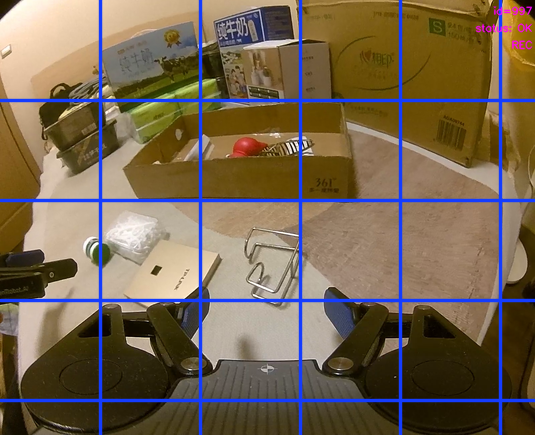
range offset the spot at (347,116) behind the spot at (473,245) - 0.259 metres
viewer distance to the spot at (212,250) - 0.276 metres
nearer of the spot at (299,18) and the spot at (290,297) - the spot at (290,297)
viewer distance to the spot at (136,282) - 0.245 metres
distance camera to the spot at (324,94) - 0.455 metres
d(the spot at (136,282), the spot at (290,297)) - 0.167 metres
